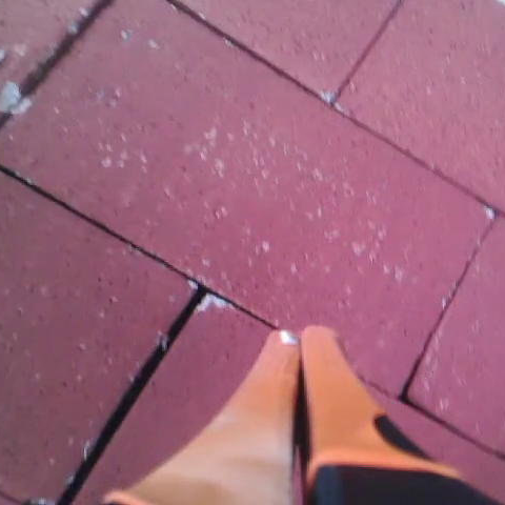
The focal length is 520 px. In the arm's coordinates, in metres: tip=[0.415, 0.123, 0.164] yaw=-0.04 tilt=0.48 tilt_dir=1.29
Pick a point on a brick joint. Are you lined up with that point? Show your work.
Brick joint: pixel (235, 305)
Spot straight below the gripper: (263, 325)
Offset right in the picture ≈ -0.014 m
Offset up in the picture ≈ 0.009 m
Picture right, in the arm's axes = (cos(yaw), sin(yaw)) = (cos(-0.04), sin(-0.04)) = (0.999, -0.040)
Picture up, in the arm's axes = (-sin(yaw), cos(yaw)) = (0.040, 0.999)
Move = offset right × picture right + offset up × picture up = -0.014 × (0.999, -0.040) + 0.009 × (0.040, 0.999) = (-0.014, 0.010) m
New position = tip + move = (0.415, 0.123) + (-0.014, 0.010) = (0.401, 0.133) m
Length of the move = √((-0.014)² + 0.010²) = 0.017 m
Lined up (within 0.02 m)? 0.017 < 0.02, so yes
